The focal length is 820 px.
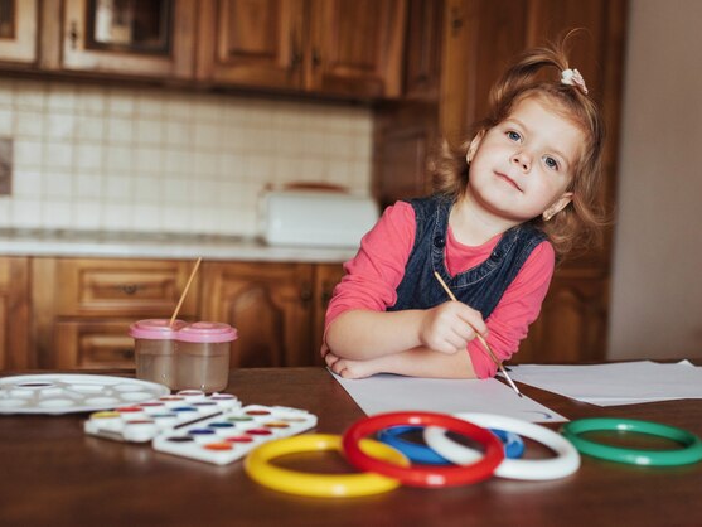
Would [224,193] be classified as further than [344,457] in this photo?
Yes

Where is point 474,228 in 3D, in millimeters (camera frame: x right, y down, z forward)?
(203, -57, 1339)

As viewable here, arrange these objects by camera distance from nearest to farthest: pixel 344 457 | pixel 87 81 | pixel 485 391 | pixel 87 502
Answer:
pixel 87 502 < pixel 344 457 < pixel 485 391 < pixel 87 81

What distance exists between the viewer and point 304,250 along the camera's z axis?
2.68 meters

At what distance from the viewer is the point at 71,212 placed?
2.90 m

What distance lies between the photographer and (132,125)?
9.66 ft

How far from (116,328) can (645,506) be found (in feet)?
6.86

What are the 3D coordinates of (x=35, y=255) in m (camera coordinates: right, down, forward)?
(-0.93, -0.02, 2.40)

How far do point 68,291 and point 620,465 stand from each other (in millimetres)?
2034

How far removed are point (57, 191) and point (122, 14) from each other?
0.67 metres

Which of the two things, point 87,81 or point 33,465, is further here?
point 87,81

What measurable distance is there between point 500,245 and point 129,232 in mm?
1939

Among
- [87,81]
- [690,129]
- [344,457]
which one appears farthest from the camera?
[87,81]

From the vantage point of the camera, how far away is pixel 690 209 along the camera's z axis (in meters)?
2.43

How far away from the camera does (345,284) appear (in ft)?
4.00

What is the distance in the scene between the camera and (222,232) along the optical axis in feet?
10.1

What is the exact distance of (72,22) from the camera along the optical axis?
2.58 metres

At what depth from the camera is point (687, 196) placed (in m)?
2.44

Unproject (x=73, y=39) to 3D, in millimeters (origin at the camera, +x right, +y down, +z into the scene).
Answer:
(-878, -708, 2588)

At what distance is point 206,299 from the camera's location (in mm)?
2552

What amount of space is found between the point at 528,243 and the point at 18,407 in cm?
83

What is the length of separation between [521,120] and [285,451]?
2.42 ft

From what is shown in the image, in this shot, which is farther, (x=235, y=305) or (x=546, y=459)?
(x=235, y=305)
